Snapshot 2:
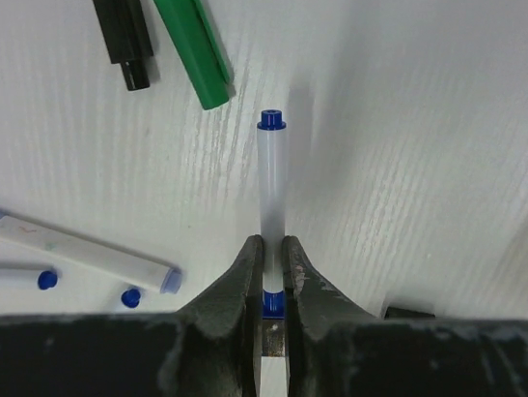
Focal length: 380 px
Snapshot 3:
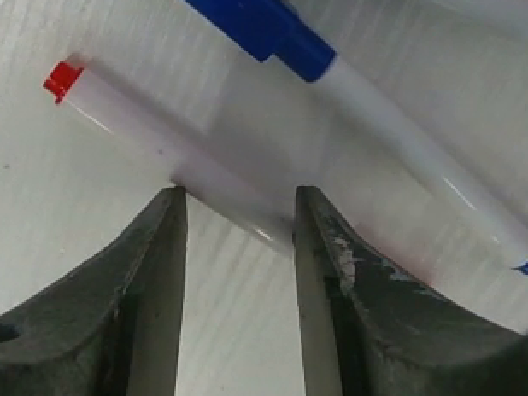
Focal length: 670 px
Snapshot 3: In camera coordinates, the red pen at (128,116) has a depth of 5.7 in.
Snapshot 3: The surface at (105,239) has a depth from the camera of 6.3 in.
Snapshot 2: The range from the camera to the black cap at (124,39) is 5.3 in.
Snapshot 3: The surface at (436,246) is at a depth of 6.4 in.
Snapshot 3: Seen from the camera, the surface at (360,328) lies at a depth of 3.1 in.
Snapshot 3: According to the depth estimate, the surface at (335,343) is 3.2 in from the camera.
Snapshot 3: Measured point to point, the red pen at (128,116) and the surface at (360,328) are 3.3 in apart.
